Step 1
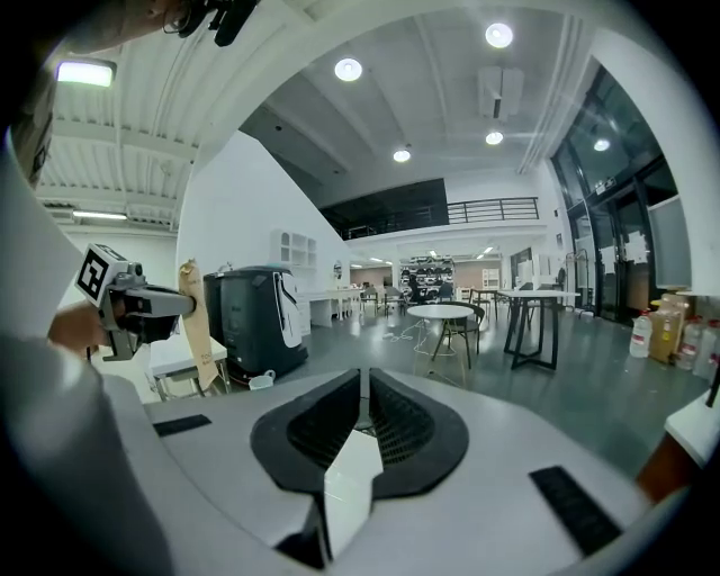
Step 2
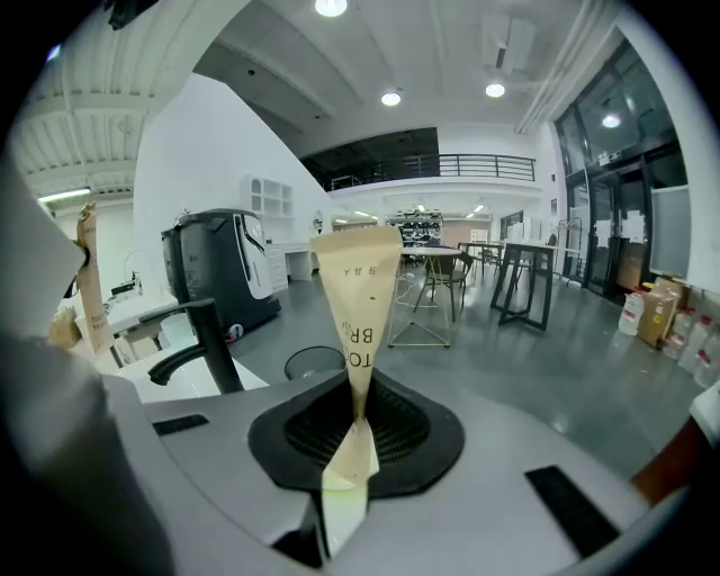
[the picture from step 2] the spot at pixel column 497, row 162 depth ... 3.85 metres
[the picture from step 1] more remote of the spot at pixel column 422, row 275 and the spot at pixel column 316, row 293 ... the spot at pixel column 422, row 275
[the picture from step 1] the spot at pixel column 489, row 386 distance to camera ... 1.11 metres
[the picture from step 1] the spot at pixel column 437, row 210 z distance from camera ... 5.86 metres
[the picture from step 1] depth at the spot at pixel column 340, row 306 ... 4.05 metres
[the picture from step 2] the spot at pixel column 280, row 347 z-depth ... 1.14 metres
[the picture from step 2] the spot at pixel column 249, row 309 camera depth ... 1.31 metres
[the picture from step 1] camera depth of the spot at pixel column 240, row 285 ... 1.25 metres
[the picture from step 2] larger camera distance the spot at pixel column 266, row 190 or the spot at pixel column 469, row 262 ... the spot at pixel column 266, row 190
